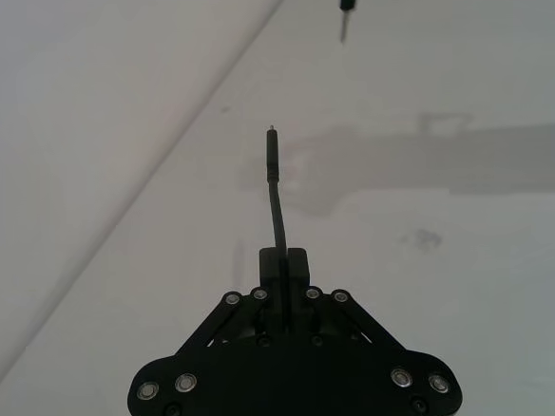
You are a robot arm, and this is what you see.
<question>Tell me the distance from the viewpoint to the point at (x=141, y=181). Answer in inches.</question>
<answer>17.3 inches.</answer>
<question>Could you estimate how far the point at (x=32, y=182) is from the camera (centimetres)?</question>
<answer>33.5 centimetres.</answer>
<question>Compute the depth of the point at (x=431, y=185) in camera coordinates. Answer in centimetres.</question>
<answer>30.9 centimetres.</answer>
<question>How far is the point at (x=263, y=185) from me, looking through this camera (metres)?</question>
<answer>0.362 metres.</answer>
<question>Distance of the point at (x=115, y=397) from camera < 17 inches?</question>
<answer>Yes.</answer>
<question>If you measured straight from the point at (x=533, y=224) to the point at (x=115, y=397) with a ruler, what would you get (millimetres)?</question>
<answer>330 millimetres.</answer>
